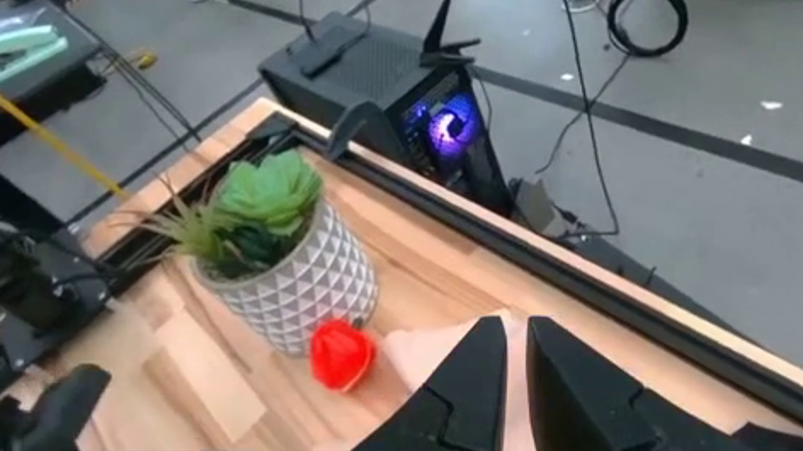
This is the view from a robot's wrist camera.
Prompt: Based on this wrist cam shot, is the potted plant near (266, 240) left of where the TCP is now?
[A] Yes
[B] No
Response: A

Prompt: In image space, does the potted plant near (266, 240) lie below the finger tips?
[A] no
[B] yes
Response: A

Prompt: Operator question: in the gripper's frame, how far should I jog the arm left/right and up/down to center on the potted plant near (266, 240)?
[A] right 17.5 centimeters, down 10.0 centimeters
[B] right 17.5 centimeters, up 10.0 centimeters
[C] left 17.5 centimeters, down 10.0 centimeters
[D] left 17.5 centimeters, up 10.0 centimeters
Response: C

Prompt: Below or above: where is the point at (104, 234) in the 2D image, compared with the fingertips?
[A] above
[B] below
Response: A

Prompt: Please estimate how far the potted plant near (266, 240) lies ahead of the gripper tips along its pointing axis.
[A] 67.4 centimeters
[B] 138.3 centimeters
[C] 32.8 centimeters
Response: C

